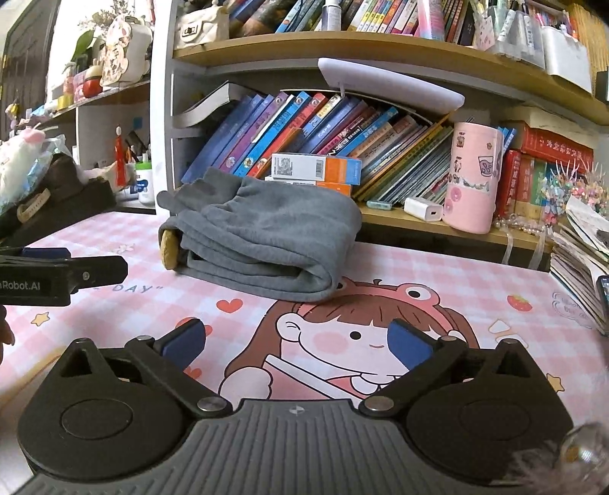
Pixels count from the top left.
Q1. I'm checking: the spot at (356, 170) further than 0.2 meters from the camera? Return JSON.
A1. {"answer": true}

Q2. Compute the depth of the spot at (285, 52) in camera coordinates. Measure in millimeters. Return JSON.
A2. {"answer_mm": 417}

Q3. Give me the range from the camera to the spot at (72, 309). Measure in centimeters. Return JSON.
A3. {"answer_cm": 22.4}

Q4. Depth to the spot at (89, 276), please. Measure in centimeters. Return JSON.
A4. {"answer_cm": 13.3}

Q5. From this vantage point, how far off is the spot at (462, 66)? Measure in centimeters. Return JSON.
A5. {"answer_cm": 33.5}

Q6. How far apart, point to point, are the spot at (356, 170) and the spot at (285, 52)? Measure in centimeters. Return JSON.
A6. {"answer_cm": 25.8}

